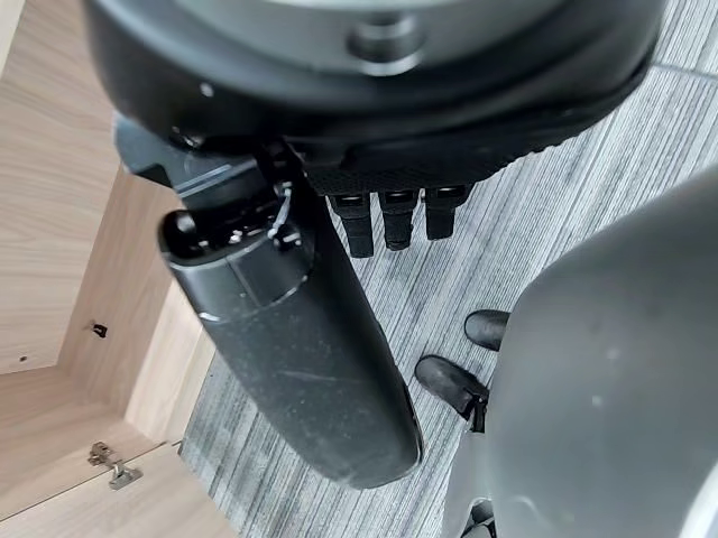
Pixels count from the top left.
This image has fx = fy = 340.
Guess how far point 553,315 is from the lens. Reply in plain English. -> Its depth is about 75 mm.
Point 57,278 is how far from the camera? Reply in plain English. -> 526 mm from the camera.
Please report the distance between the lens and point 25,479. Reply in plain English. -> Approximately 387 mm.
